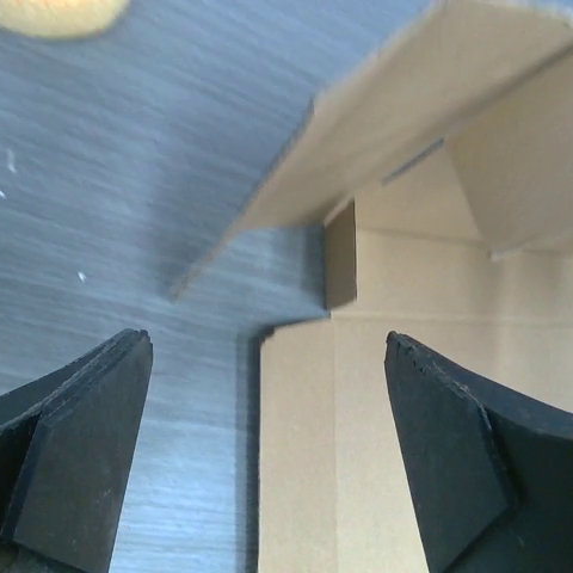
The side-to-side move that centers the gripper on the yellow tape roll at (x=42, y=18) is 11.1 cm to the left.
The side-to-side move that centers the gripper on the paper box at (x=485, y=155) is 8.3 cm to the right.
